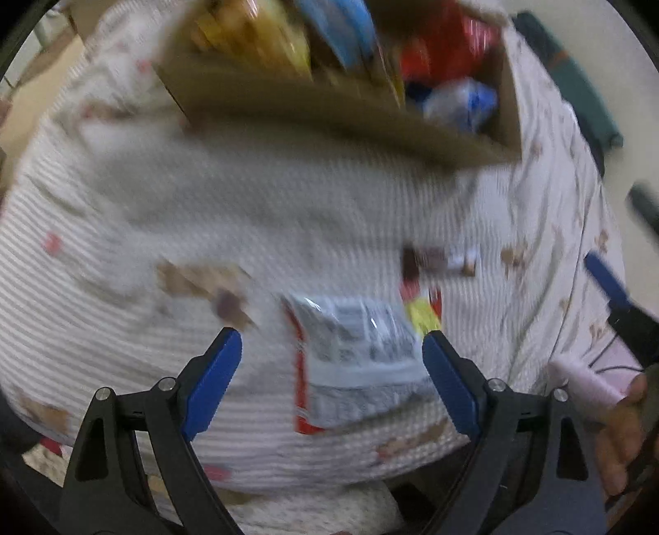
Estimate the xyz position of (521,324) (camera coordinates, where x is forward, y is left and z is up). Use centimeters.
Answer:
(23.3, -22.6, -7.1)

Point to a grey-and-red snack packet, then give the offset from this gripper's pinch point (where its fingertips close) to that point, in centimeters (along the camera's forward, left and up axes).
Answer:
(354, 362), offset (1.5, -1.5, -2.5)

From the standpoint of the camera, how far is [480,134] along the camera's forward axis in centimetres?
20.9

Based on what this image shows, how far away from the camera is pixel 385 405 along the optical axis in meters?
0.14

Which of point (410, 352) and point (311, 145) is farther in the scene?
point (311, 145)

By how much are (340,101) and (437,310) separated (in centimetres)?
17.7

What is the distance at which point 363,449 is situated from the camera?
166 mm

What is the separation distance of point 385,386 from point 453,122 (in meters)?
0.20

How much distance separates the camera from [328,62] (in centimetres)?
17.3

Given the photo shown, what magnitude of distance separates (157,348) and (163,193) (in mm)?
108

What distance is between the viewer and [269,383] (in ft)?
0.52

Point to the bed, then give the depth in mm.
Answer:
(124, 288), 135 mm

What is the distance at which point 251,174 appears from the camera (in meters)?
0.17

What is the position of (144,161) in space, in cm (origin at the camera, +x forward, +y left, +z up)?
(13.4, 13.3, 7.4)

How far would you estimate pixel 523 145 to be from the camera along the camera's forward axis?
280 mm

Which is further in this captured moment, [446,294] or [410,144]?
[446,294]

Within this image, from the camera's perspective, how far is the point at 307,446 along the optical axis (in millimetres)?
155

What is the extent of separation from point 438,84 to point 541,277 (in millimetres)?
261

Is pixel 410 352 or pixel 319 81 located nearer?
pixel 319 81
